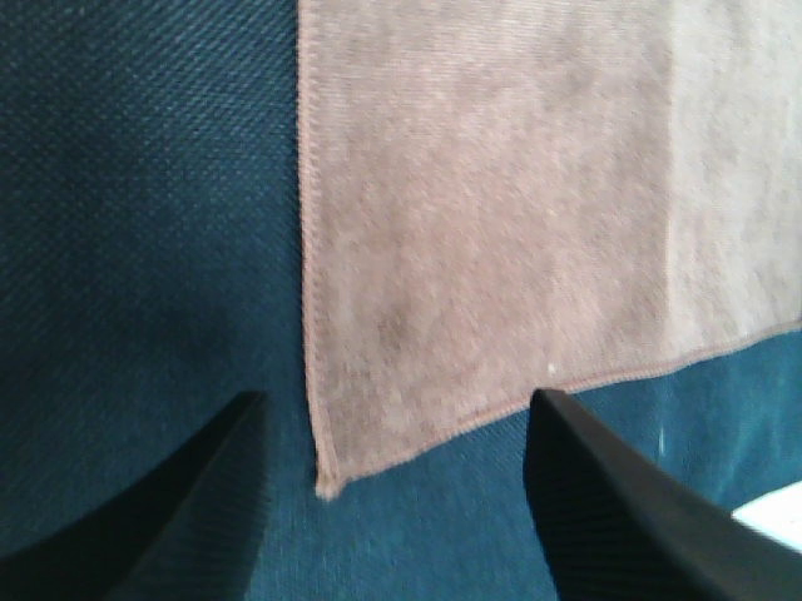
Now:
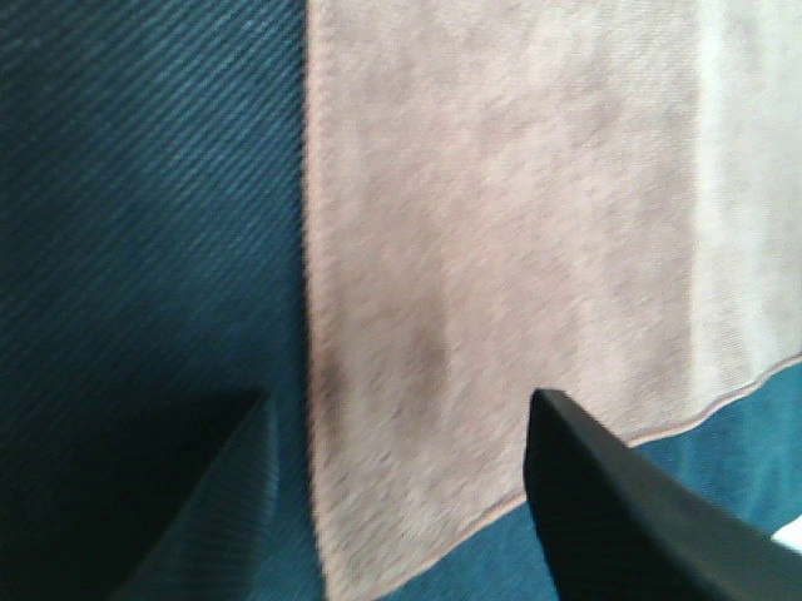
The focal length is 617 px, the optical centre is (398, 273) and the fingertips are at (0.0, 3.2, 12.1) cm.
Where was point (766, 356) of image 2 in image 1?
[757, 318]
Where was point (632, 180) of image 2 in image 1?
[605, 141]
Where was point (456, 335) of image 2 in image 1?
[433, 263]
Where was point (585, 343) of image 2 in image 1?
[560, 286]
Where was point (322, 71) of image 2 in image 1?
[309, 37]
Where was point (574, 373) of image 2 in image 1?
[549, 311]
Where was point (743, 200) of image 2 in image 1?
[728, 167]
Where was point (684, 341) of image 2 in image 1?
[660, 290]
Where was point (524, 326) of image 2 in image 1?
[499, 264]
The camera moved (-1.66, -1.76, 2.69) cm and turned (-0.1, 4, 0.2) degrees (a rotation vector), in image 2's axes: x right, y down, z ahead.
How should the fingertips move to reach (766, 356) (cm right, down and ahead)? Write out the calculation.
Same point in image 1: (757, 318)
Lens distortion: small
With the camera's turn undone = (757, 318) rotated by (0.1, -4, -0.2) degrees = (702, 314)
Disparity in x = 702 − 766 = -64 px
Pixels from centre = 702 − 398 = 304 px
Depth = (focal length × move right − pixels from centre × move ahead) / disparity = (617 × (-1.66) − 304 × 2.69) / (-64) = (-1024.22 − 817.76) / (-64) = -1841.98 / (-64) = 28.8 cm
Right of the camera ≈ 16.9 cm
Down from the camera ≈ 3.8 cm
From the fingertips = (right, down, depth) − fingertips = (16.9, 3.8, 28.8) − (0.0, 3.2, 12.1) = (16.9, 0.6, 16.7) cm
Would the fingertips close on that exact spot? no
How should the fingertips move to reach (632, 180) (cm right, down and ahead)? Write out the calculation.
Same point in image 1: (605, 141)
Lens distortion: small
With the camera's turn undone = (605, 141) rotated by (0.1, -4, -0.2) degrees = (558, 142)
Disparity in x = 558 − 632 = -74 px
Pixels from centre = 558 − 398 = 160 px
Depth = (focal length × move right − pixels from centre × move ahead) / disparity = (617 × (-1.66) − 160 × 2.69) / (-74) = (-1024.22 − 430.4) / (-74) = -1454.62 / (-74) = 19.7 cm
Right of the camera = (x − centre x) × depth / focal length = (632 − 398) × 19.7 / 617 = 7.5 cm
Down from the camera = (y − centre y) × depth / focal length = (180 − 273) × 19.7 / 617 = -3.0 cm
From the fingertips = (right, down, depth) − fingertips = (7.5, -3.0, 19.7) − (0.0, 3.2, 12.1) = (7.5, -6.2, 7.6) cm
Would the fingertips close on that exact spot? no
